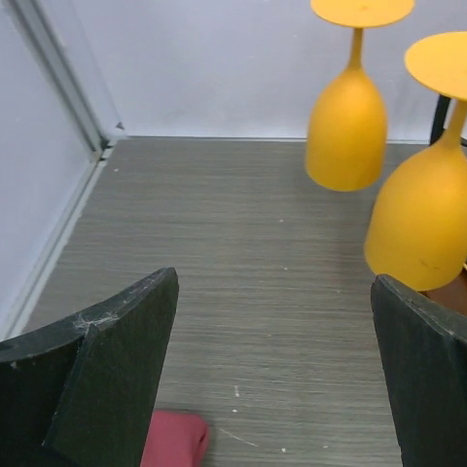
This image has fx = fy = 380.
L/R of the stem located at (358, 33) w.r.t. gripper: right
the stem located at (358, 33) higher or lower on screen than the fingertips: higher
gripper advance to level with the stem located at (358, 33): 0.22 meters
